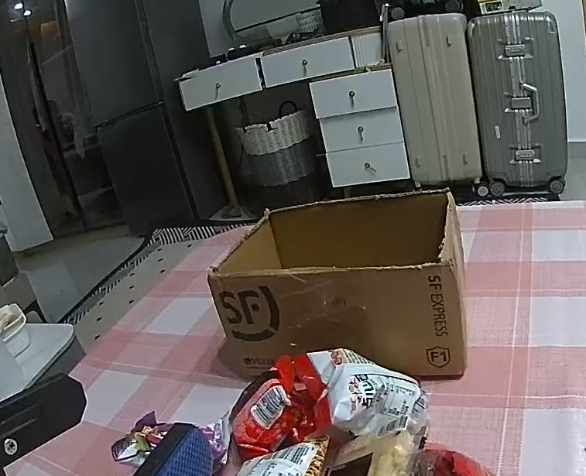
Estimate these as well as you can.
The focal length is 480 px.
> i need the depth for the point at (460, 134)
Use cm.
204.5 cm
> Which is closest to the camera between the point at (312, 450) and the point at (529, 265)?
The point at (312, 450)
> Determine whether the point at (327, 244) is positioned farther from the camera than the point at (310, 69). True or false?
False
> whats closer to the camera the point at (168, 399) or the point at (197, 165)
The point at (168, 399)
